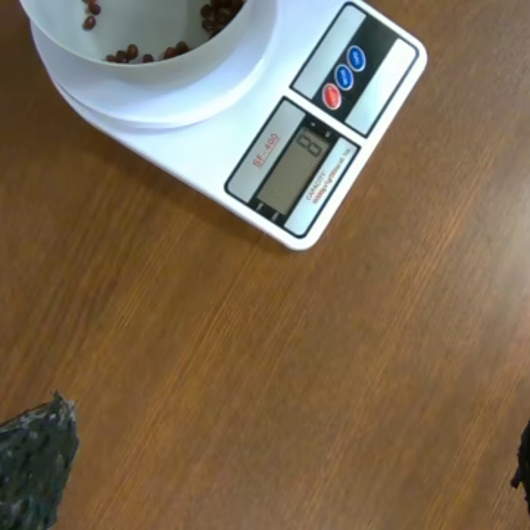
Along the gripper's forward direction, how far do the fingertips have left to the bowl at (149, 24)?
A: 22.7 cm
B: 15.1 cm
A
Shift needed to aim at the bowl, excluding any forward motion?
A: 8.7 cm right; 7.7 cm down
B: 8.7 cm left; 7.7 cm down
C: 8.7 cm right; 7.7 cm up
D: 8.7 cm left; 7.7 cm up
D
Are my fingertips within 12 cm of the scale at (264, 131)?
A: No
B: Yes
A
